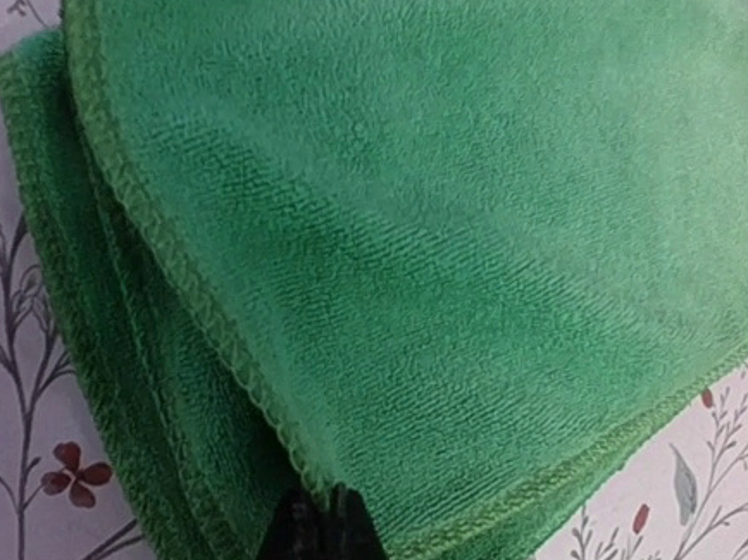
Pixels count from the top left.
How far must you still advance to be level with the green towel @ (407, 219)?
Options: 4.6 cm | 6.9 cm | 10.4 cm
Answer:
4.6 cm
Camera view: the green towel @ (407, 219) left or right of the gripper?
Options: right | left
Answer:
right
